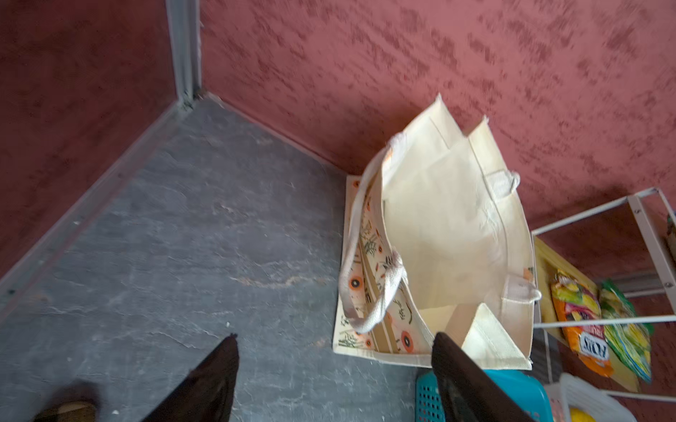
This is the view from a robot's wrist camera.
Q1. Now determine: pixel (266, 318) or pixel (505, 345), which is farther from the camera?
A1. Pixel (266, 318)

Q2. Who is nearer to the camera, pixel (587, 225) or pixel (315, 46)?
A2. Pixel (315, 46)

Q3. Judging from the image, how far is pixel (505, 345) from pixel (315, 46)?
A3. Approx. 47.0 cm

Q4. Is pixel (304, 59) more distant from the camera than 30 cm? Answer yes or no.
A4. Yes

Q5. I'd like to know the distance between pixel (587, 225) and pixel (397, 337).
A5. Approx. 57.4 cm

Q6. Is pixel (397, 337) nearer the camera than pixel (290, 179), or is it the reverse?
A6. Pixel (397, 337)

